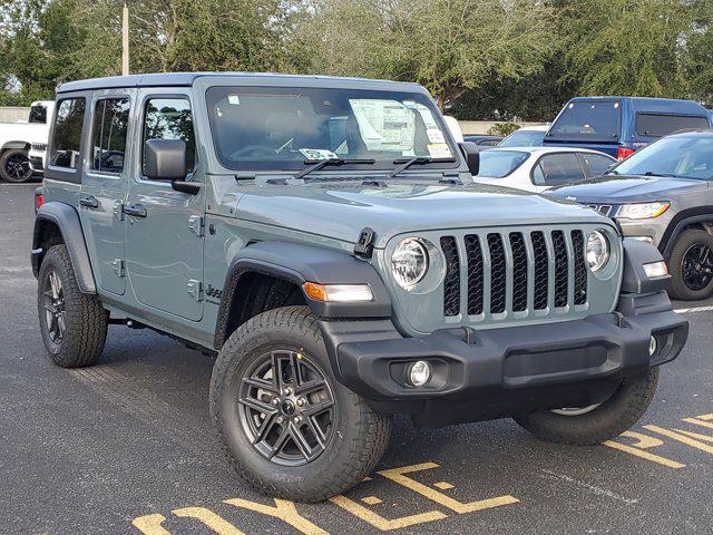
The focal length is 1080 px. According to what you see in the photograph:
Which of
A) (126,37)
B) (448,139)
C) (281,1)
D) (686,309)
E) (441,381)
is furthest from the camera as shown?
(281,1)

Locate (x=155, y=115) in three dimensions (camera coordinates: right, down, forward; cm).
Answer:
(-115, -87, 617)

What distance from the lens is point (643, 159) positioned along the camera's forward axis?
11.4m

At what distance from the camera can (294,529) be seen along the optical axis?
4391mm

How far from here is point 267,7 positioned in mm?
38125

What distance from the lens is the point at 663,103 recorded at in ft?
60.4

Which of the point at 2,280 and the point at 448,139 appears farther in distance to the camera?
the point at 2,280

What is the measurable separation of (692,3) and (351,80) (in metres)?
41.7

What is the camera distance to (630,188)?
1029cm

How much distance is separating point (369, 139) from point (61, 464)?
2363 mm

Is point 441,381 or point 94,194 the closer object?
point 441,381

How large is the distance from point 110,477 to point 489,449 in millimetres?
1892

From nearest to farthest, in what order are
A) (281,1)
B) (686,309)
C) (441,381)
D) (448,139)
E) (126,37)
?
(441,381) → (448,139) → (686,309) → (126,37) → (281,1)

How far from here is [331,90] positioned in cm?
604

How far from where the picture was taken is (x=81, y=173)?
271 inches

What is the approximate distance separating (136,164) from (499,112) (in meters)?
45.0

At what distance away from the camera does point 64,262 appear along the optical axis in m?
6.94

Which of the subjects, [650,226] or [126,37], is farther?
[126,37]

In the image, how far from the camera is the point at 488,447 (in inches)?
219

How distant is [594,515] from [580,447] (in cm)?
96

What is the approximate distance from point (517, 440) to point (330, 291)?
1865mm

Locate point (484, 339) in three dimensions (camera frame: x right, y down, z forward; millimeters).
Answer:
(519, 292, 4387)

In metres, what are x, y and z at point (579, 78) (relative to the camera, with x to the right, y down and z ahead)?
(9.22, -7.80, 44.50)
